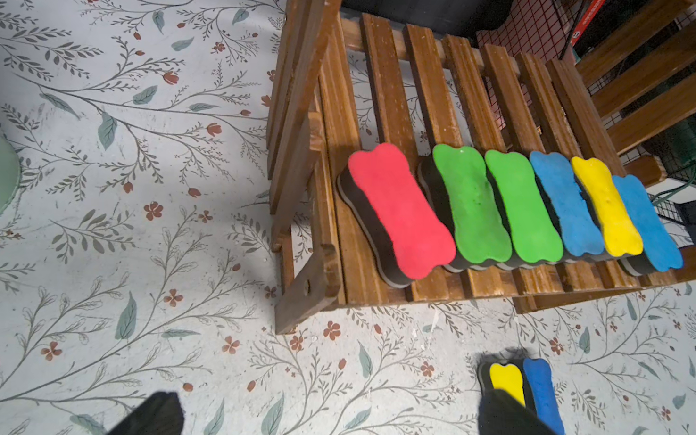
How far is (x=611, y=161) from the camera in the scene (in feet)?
0.911

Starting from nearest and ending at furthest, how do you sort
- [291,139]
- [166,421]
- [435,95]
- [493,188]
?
[166,421]
[493,188]
[291,139]
[435,95]

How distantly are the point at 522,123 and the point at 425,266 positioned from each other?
18.1cm

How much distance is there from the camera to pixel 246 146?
1.118 ft

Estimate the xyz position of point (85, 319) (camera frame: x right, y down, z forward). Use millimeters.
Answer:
(-206, 75, 231)

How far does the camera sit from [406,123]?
21.7 centimetres

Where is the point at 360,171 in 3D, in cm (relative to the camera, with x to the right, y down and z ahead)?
(0.6, -2.2, 16.7)

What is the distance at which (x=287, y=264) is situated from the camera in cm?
28.4

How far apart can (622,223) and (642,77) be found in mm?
127

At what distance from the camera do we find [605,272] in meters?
0.230

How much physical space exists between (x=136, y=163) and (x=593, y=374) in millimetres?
549

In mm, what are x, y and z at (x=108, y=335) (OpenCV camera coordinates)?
(-188, 87, 233)

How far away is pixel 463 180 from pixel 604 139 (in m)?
0.184

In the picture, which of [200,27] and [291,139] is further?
[200,27]

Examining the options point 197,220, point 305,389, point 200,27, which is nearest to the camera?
point 305,389

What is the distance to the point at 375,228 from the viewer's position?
15.8cm

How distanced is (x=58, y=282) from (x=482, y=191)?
12.45 inches

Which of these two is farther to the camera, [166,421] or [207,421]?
[207,421]

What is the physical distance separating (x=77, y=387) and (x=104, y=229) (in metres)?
0.116

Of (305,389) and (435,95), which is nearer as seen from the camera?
(435,95)

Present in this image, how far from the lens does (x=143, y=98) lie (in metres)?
0.318

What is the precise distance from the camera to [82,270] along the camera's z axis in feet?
0.795

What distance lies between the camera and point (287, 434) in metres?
0.252
